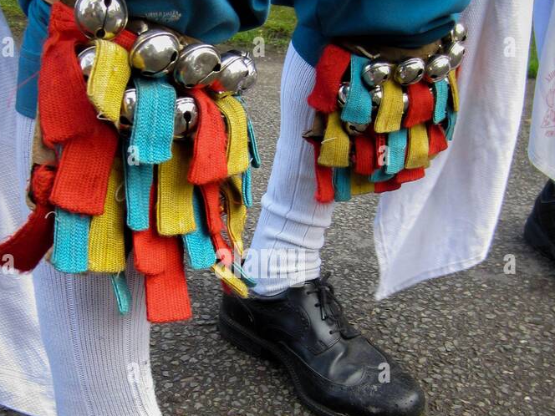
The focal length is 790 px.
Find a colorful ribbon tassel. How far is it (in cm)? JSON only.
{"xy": [131, 176], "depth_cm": 48.5}
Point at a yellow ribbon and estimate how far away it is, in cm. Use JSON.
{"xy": [109, 229], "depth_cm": 49.3}
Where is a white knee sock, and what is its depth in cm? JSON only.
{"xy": [97, 380], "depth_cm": 58.7}
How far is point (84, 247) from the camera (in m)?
0.484
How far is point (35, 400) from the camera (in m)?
0.726
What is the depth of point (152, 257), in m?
0.499
